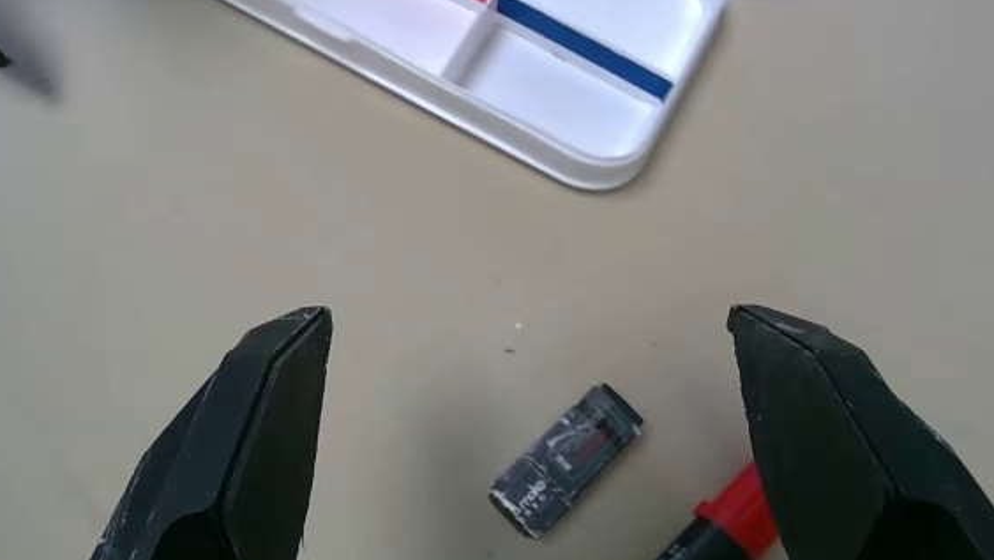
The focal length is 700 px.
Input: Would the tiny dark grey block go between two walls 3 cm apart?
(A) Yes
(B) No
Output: A
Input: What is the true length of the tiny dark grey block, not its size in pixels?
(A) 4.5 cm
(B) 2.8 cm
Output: A
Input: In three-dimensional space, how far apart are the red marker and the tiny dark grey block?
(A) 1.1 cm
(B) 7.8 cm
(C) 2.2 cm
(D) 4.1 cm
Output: D
